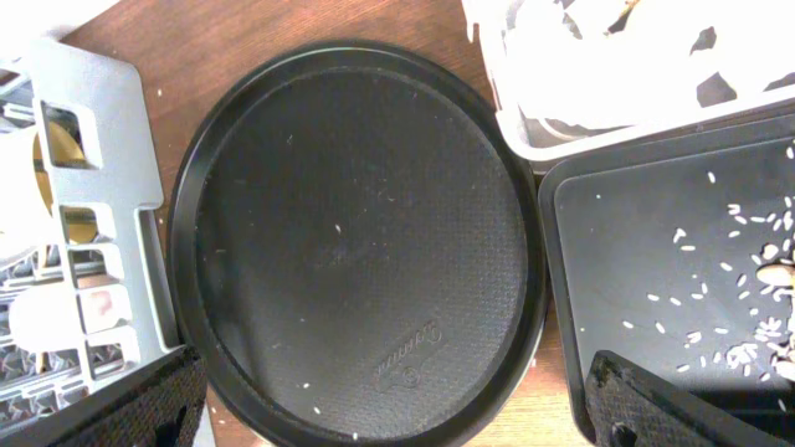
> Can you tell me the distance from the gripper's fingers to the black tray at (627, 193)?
0.242 metres
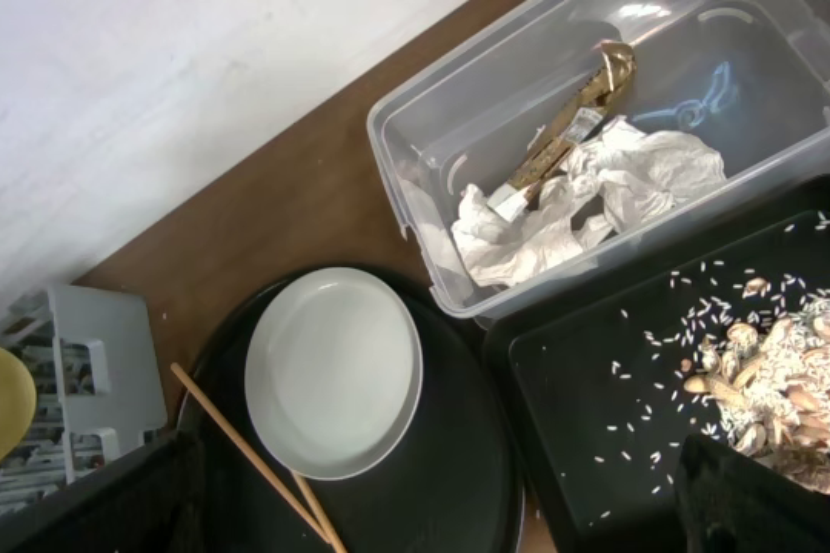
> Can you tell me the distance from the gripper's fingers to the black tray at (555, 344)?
0.309 metres
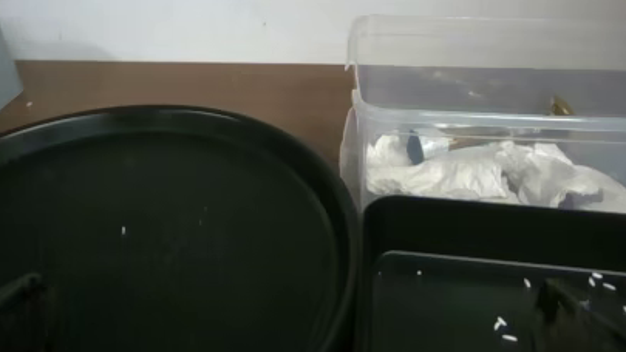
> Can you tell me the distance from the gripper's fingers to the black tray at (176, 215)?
0.291 metres
